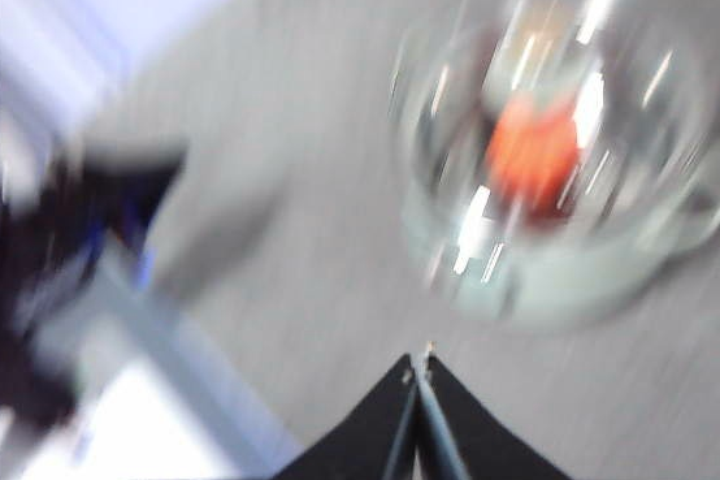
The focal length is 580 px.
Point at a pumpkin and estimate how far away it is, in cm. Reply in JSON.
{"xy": [532, 154], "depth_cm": 48.6}
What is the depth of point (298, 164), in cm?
67.7
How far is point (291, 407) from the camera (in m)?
0.533
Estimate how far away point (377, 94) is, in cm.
70.3
